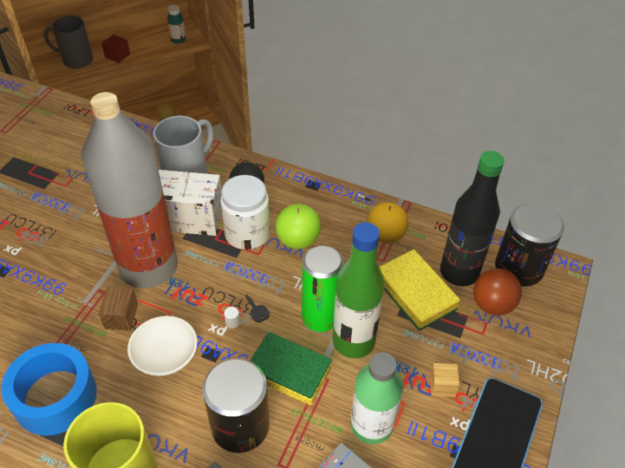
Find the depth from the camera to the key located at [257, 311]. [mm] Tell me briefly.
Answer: Looks like 1001 millimetres.
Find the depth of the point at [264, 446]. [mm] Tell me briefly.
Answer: Looks like 875 millimetres.
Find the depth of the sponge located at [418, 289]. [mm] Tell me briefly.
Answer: Looks like 1001 millimetres.
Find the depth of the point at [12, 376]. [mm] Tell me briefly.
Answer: Looks like 879 millimetres.
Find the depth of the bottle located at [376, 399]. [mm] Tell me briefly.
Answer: Looks like 796 millimetres.
